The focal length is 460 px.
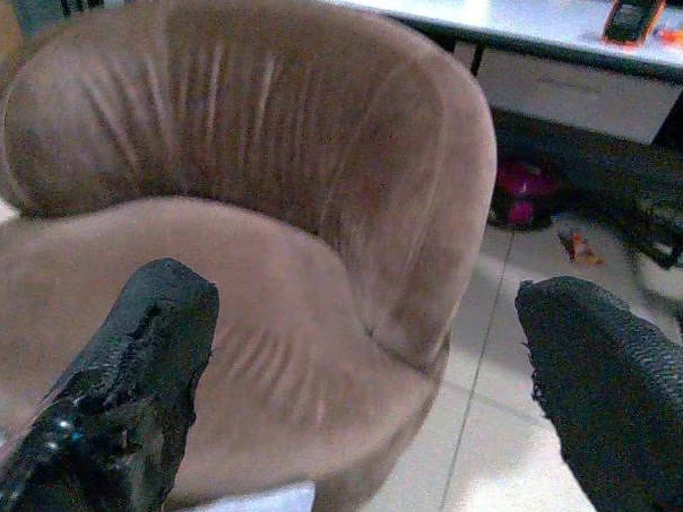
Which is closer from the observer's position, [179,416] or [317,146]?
[179,416]

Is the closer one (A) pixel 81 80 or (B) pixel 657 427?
(B) pixel 657 427

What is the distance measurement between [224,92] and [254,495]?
64.9cm

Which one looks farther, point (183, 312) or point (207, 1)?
point (207, 1)

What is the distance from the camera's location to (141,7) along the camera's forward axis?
820 mm

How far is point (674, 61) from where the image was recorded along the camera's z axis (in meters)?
0.74

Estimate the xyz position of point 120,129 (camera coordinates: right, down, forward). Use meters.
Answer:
(-0.402, -0.230, 0.822)

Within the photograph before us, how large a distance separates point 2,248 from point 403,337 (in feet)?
2.17

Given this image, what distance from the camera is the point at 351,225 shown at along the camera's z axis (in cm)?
73.5

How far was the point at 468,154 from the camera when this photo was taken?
1.926ft

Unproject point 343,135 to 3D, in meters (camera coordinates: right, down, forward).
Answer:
(0.002, -0.197, 0.751)

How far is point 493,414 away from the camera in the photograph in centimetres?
103.6

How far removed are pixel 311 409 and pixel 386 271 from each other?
19.7 centimetres

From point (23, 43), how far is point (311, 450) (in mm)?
816

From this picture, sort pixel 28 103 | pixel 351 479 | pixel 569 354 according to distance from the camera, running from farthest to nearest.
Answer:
pixel 28 103
pixel 351 479
pixel 569 354

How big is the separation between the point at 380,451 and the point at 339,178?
1.386 feet

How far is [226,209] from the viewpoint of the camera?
0.89 meters

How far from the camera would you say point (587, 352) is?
0.08 metres

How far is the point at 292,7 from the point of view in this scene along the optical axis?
805mm

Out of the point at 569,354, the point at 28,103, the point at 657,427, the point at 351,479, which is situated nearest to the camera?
the point at 657,427

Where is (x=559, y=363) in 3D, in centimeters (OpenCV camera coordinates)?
(4.2, 2.1, 9.0)

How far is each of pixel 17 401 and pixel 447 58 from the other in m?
0.76

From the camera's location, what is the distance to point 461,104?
63.7 centimetres
